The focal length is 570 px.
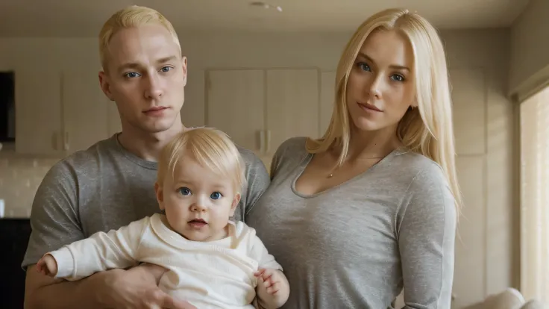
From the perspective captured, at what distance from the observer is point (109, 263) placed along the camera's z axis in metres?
1.26

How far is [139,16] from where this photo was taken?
55.3 inches

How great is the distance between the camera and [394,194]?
1311mm

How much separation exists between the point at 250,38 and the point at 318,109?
0.78 metres

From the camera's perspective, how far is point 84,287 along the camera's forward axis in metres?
1.25

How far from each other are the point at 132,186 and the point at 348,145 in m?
0.55

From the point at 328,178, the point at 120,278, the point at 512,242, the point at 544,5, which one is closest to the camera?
the point at 120,278

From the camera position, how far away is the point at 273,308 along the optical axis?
1288 mm

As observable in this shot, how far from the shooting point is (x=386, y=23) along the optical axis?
1.34 m

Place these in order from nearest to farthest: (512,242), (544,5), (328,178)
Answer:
(328,178) < (544,5) < (512,242)

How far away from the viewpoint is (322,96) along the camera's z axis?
4363 millimetres

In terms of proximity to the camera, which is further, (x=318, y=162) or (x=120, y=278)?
(x=318, y=162)

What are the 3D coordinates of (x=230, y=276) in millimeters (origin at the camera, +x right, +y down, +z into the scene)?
(-94, 264, 1229)

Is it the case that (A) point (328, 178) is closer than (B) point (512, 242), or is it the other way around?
(A) point (328, 178)

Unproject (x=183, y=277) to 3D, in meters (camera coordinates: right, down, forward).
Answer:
(-0.19, 0.26, 1.21)

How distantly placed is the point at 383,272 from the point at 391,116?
37 cm

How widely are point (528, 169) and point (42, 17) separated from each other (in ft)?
11.8

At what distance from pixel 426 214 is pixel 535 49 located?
2714 mm

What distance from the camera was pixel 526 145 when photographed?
4113 mm

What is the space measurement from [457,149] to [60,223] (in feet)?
11.5

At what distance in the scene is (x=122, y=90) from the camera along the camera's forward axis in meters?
1.37

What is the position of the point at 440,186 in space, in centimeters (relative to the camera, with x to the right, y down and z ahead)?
(38, 7, 129)

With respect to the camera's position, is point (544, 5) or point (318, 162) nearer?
point (318, 162)
